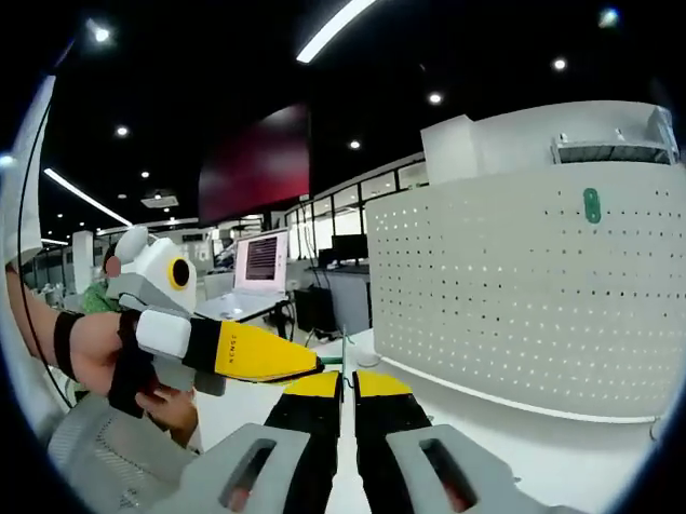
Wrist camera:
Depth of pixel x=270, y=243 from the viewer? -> About 0.820 meters
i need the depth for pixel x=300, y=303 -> About 2.804 meters
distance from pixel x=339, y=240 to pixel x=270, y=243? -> About 2.217 meters
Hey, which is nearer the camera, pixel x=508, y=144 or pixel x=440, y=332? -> Pixel x=440, y=332
